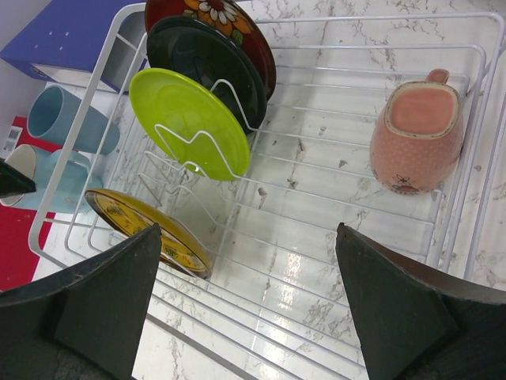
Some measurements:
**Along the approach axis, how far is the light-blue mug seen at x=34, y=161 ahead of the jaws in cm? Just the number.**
19.7

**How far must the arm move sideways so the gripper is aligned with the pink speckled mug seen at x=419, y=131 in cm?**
right 11.1

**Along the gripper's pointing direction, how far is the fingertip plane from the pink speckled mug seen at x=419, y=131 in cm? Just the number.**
7.6

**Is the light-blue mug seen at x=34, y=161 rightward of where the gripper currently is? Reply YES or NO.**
NO.

